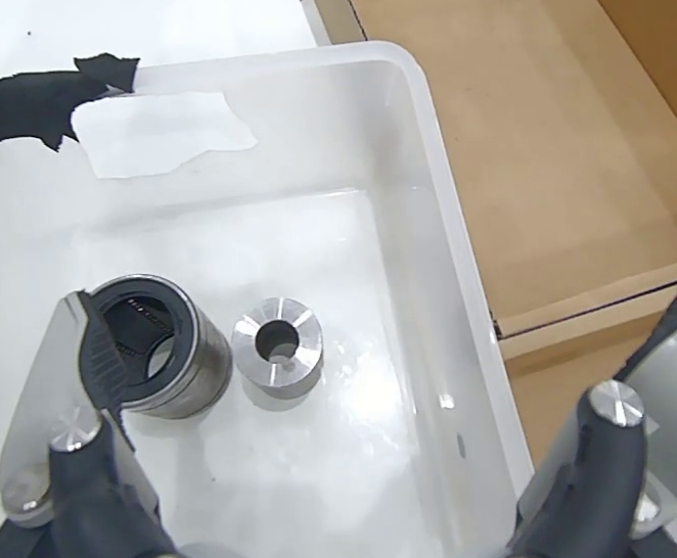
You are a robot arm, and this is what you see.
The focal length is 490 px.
Estimate, in the real 3D scene, the distance from the surface at x=275, y=78 to the plastic bin seen at x=445, y=192. Measure in centimeters.
Somewhere around 8.7 cm.
What's the distance to the plastic bin seen at x=445, y=192 from the camera position in centimeters?
Looks like 17.9 cm.
Report the depth value at the metal bushing seen at x=280, y=352. Measure in centimeters.
Close to 22.1 cm.
Which of the two, the surface at x=614, y=320 or the surface at x=0, y=35, is further from the camera?
The more distant is the surface at x=0, y=35.
How far away from the viewer does the surface at x=232, y=109 sit in centimeters?
It's 21.6 cm away.
